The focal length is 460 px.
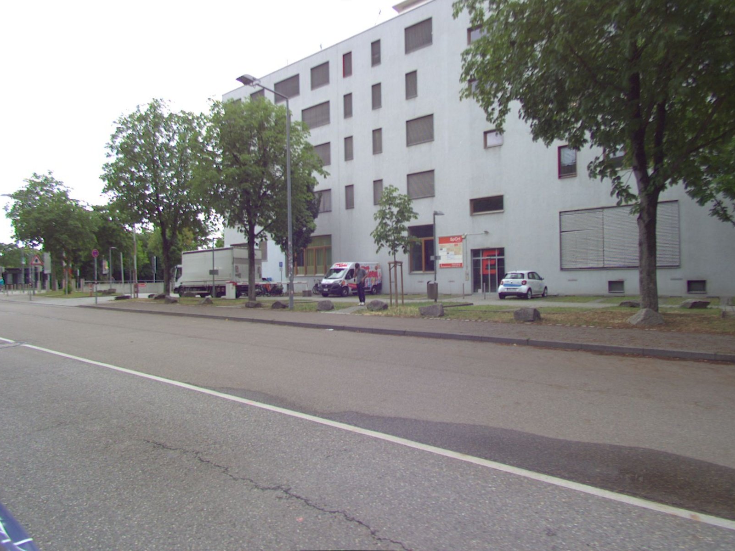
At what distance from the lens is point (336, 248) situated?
3854 cm

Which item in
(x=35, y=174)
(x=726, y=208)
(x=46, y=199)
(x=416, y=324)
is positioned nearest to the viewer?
(x=416, y=324)

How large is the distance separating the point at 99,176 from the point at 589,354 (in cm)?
2527

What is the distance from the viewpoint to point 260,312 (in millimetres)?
16887

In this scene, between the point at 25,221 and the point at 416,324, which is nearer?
the point at 416,324

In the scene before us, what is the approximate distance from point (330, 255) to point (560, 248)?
18753 mm

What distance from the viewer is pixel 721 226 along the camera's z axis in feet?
76.5

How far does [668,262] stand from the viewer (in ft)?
81.2

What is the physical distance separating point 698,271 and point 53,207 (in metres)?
43.4

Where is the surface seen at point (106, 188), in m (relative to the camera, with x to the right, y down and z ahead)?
(-14.71, -4.75, 25.25)

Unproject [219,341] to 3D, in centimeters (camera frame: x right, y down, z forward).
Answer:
(-341, 148, 1044)

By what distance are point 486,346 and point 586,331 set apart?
8.41 feet

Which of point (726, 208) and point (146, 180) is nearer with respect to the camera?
point (726, 208)

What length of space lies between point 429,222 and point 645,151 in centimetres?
2140

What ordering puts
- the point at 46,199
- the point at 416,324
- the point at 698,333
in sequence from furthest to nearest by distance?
the point at 46,199 > the point at 416,324 > the point at 698,333

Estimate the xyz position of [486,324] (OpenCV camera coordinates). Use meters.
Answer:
(2.95, 1.19, 11.54)

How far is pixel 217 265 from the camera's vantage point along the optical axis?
1248 inches

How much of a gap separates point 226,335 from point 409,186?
24962 millimetres

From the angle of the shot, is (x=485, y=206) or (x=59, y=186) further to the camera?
(x=59, y=186)

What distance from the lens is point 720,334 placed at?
9028mm

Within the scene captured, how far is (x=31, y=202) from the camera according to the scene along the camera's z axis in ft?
126

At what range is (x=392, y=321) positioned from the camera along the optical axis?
42.3 feet

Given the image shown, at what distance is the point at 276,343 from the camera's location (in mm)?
9948
